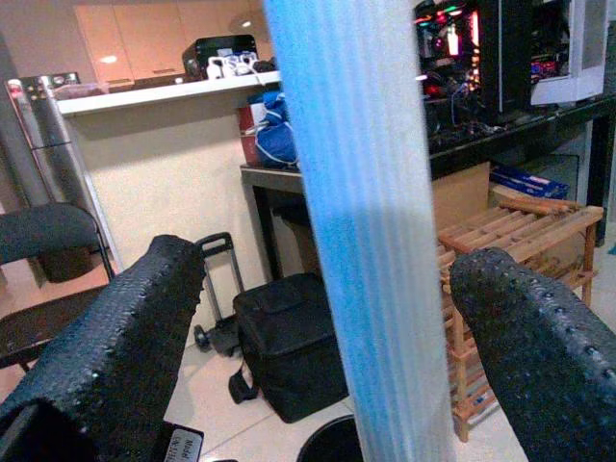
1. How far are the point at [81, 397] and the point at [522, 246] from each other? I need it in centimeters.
105.6
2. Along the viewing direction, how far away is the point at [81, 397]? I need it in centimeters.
5.8
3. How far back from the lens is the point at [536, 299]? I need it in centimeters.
7.4
